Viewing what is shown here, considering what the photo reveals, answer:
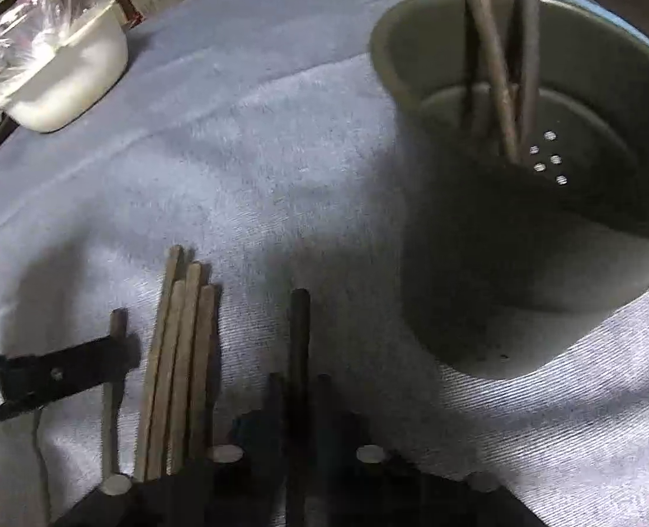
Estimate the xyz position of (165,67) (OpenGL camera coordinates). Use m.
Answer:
(-0.150, 0.195, -0.291)

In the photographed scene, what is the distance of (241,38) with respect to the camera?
28.6 cm

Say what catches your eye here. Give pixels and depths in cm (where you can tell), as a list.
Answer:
- dark perforated utensil holder (583, 239): 3.8 cm
- clear plastic bag (13, 33)
- white bowl (72, 80): 25.7 cm

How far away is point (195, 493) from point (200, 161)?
0.185 metres

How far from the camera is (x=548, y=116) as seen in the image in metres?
0.080

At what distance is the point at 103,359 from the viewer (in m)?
0.126

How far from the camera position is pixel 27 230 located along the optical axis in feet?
0.719

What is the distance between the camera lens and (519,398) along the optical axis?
0.111 metres

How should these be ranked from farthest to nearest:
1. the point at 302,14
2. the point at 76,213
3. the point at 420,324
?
the point at 302,14
the point at 76,213
the point at 420,324

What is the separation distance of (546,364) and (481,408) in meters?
0.032

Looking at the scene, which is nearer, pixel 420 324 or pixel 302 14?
pixel 420 324

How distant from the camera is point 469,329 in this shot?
0.086 metres

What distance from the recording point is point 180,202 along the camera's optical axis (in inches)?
7.39

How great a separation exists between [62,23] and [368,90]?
0.959 feet

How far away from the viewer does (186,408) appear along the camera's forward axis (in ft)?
0.396

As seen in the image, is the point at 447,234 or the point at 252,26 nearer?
the point at 447,234

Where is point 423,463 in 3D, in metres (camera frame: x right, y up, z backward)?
(0.035, -0.067, -0.107)
